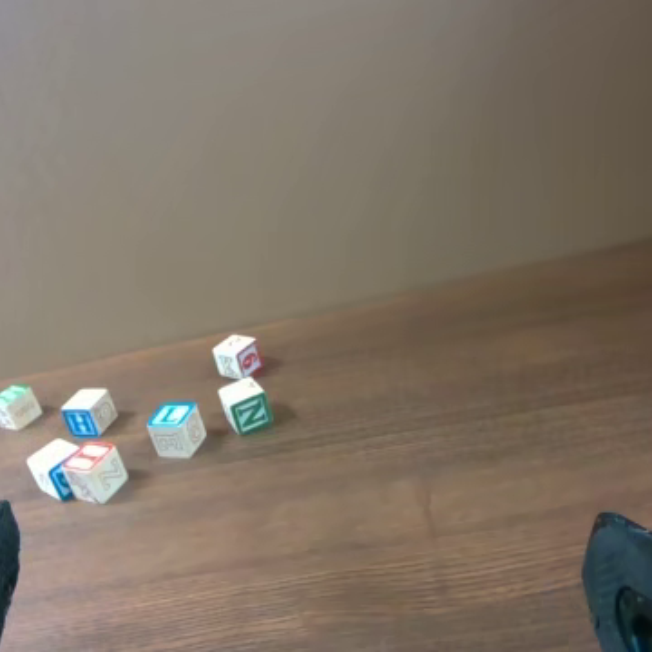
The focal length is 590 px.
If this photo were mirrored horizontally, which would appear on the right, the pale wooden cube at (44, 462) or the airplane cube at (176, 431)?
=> the pale wooden cube
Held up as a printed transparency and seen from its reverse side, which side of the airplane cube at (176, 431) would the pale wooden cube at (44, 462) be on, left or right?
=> right
